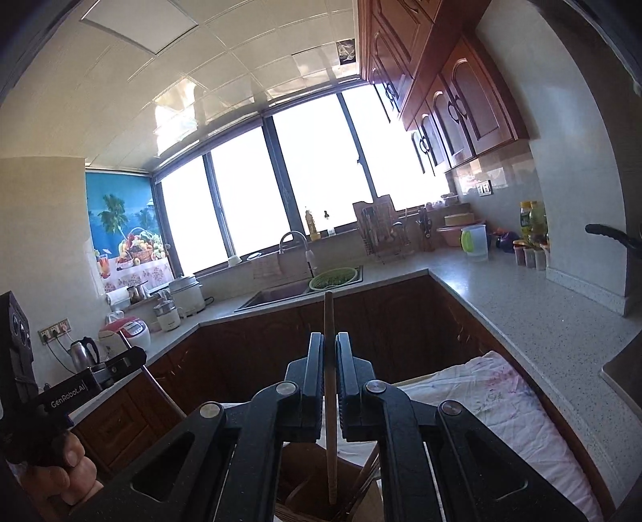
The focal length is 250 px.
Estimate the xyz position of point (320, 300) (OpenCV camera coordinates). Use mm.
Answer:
(-31, 127, 1295)

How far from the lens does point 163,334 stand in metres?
1.369

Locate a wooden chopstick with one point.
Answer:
(328, 313)

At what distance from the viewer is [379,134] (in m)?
1.731

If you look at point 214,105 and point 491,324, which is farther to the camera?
point 214,105

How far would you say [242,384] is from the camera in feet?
4.982

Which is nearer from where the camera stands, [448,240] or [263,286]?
[448,240]

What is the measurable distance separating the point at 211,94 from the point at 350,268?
160.5cm

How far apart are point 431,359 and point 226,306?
1.432m

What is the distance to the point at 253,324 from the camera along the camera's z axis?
1387mm

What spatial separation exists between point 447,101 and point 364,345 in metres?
1.305

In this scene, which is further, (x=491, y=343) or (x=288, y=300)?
(x=288, y=300)

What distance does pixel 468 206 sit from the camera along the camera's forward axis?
61.55 inches

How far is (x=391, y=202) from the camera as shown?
1.606m

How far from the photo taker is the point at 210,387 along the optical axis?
1359mm

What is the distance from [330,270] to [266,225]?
0.716 metres

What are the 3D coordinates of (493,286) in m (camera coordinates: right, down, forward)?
(0.567, 0.036, 0.702)

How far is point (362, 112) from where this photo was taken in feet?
5.597
